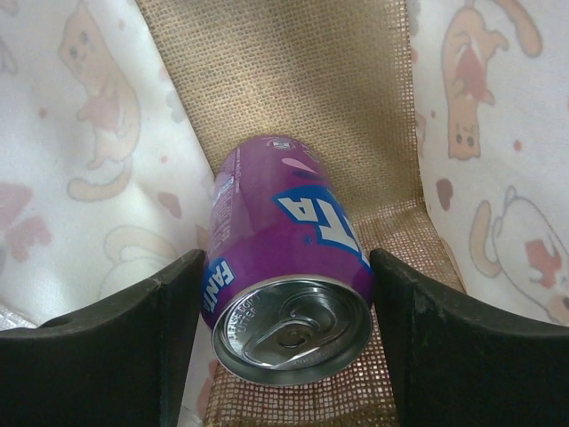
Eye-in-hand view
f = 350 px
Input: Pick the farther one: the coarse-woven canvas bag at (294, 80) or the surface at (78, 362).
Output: the coarse-woven canvas bag at (294, 80)
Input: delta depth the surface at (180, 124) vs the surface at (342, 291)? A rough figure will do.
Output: 3 inches
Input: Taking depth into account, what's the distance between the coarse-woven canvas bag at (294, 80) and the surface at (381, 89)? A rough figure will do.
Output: 2 inches
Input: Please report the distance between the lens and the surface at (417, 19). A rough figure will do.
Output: 7 inches
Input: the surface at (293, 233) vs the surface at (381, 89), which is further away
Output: the surface at (381, 89)
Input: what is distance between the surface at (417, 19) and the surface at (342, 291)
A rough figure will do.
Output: 5 inches
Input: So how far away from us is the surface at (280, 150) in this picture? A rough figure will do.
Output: 6 inches
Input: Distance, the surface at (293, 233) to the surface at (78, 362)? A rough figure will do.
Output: 3 inches
